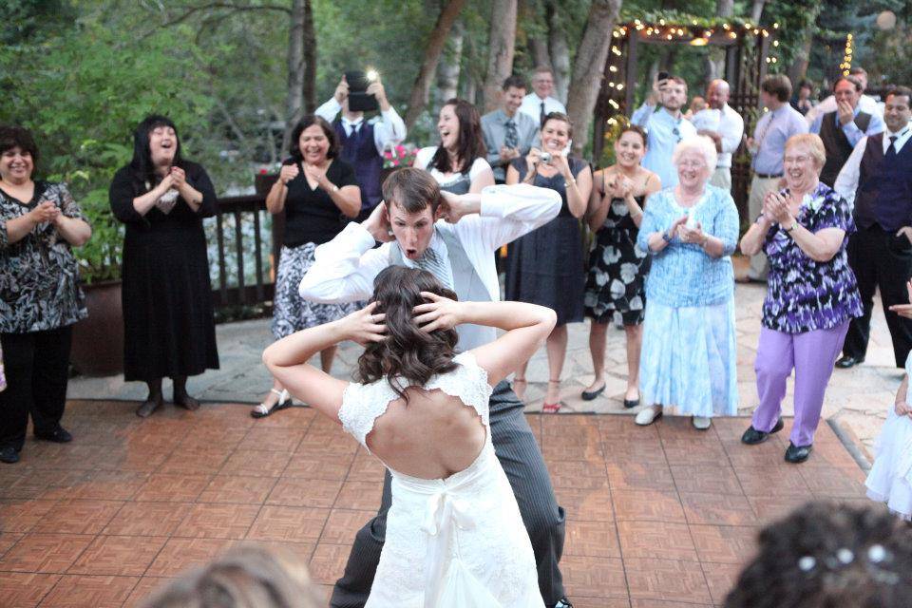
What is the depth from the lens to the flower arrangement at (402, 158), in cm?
1025.8
